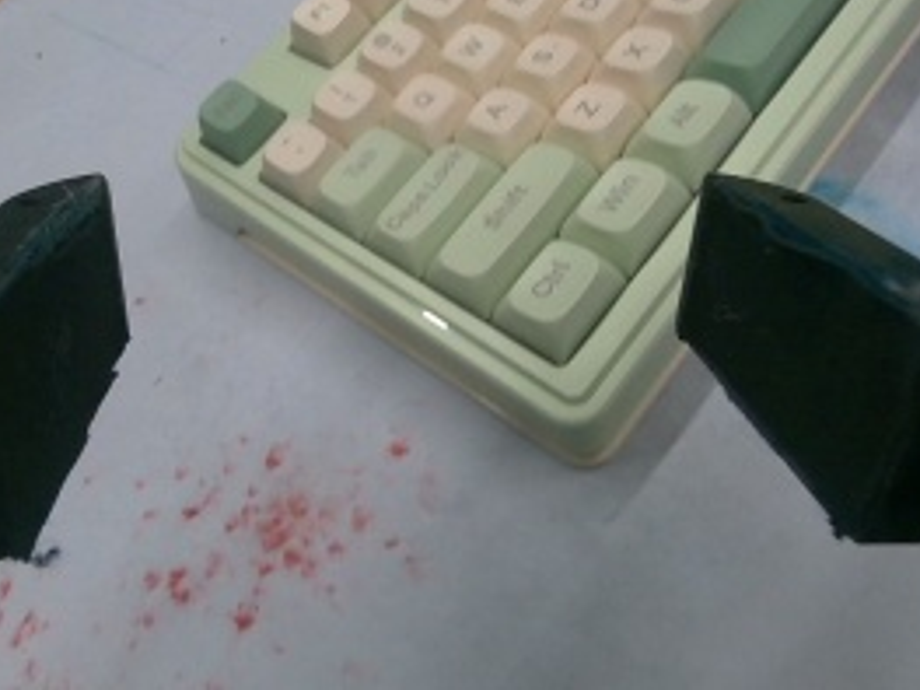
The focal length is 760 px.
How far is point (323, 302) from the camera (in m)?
0.206
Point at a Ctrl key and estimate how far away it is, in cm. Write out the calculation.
Location: (550, 309)
Edge pixels: (525, 345), (594, 253)
Apparent size = √((594 - 525)² + (345 - 253)²) = 115 px
True size ≈ 2.3 cm
Distance from the camera = focal length · true size / apparent size = 760 · 2.3 / 115 = 15.2 cm
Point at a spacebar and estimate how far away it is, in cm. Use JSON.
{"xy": [764, 40], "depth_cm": 16.2}
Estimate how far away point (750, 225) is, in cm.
8.9
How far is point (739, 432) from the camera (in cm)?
14.9
